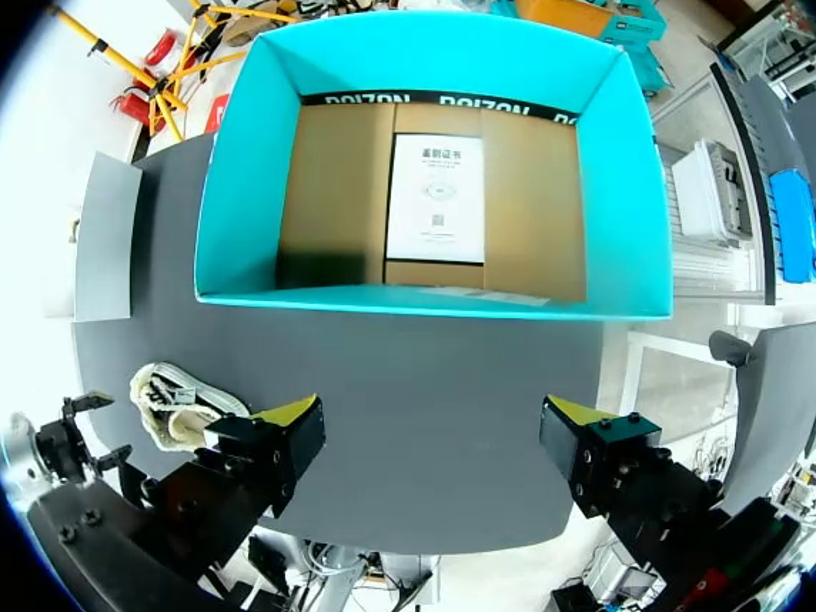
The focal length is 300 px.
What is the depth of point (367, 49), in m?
0.24
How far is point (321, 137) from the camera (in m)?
0.34
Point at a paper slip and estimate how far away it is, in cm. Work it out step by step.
Pixel: (437, 199)
Edges: (391, 196), (482, 201)
Size in pixels = √((482 - 391)² + (201 - 196)²) = 91 px
Real size ≈ 10.9 cm
Distance from the camera = focal length · real size / size in pixels = 300 · 10.9 / 91 = 35.9 cm
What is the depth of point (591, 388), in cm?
35.5
